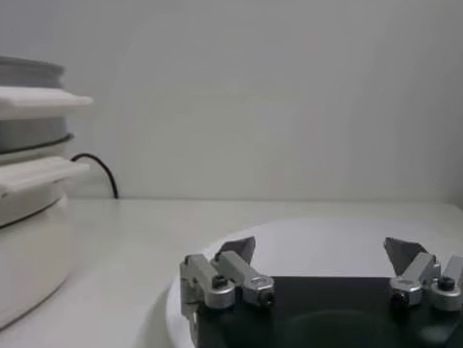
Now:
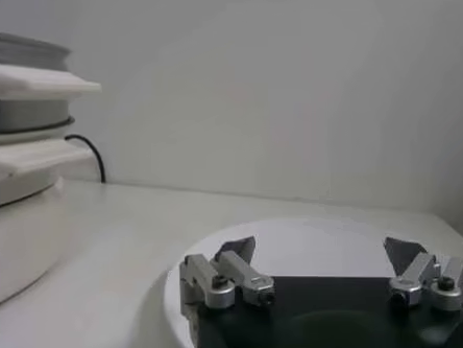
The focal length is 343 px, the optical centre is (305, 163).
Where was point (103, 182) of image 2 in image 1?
[115, 198]
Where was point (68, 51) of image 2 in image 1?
[61, 69]
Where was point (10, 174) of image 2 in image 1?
[5, 193]
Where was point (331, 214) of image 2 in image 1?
[343, 212]
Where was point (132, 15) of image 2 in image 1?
[129, 30]
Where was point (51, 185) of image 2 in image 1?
[54, 203]
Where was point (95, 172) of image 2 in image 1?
[106, 189]
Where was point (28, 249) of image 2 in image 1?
[34, 267]
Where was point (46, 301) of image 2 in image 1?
[55, 318]
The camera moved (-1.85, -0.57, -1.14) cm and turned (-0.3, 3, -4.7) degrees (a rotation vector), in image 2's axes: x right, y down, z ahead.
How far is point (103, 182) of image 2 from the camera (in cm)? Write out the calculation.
Same point in image 1: (115, 198)
Lens distortion: small
Without the rotation = (115, 198) rotated by (0.3, -3, 4.7) degrees = (89, 180)
Disparity in x = 89 - 103 = -14 px
Pixels from centre = 89 - 305 = -216 px
Depth = (focal length * move right - pixels from centre * move ahead) / disparity = (343 * (-1.85) - (-216) * (-1.14)) / (-14) = (-634.55 - 246.24) / (-14) = -880.79 / (-14) = 62.9 cm
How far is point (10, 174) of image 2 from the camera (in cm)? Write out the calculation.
Same point in image 1: (5, 193)
Lens distortion: small
Without the rotation = (5, 193) rotated by (0.3, -3, 4.7) degrees = (-30, 166)
Disparity in x = -30 - 10 = -40 px
Pixels from centre = -30 - 305 = -335 px
Depth = (focal length * move right - pixels from centre * move ahead) / disparity = (343 * (-1.85) - (-335) * (-1.14)) / (-40) = (-634.55 - 381.9) / (-40) = -1016.45 / (-40) = 25.4 cm
